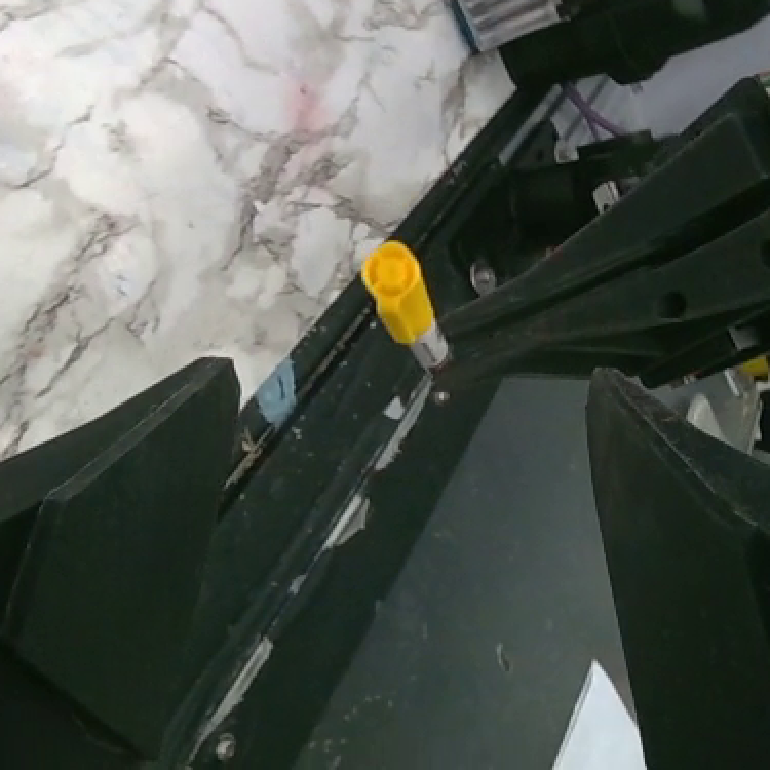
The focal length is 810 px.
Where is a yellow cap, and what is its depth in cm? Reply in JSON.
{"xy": [393, 272], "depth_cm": 17.1}
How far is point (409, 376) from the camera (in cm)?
51.9
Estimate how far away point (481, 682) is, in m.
0.537
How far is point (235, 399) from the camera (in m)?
0.146
